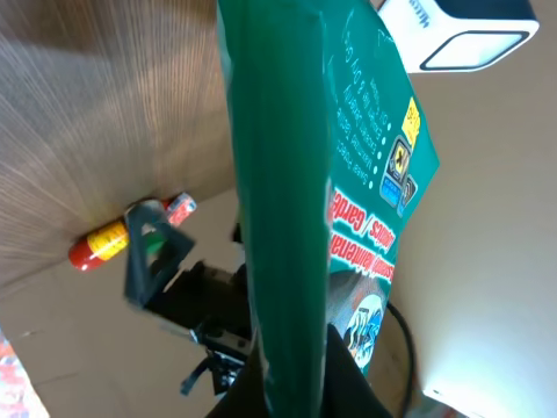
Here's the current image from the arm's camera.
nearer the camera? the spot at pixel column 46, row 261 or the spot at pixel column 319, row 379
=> The spot at pixel column 319, row 379
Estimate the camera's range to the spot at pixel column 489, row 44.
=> About 34.4 centimeters
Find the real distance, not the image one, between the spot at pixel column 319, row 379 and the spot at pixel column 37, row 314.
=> About 100.3 centimeters
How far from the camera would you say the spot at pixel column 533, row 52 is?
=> About 38.8 centimeters
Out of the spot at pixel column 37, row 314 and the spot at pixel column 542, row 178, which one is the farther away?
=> The spot at pixel column 37, row 314
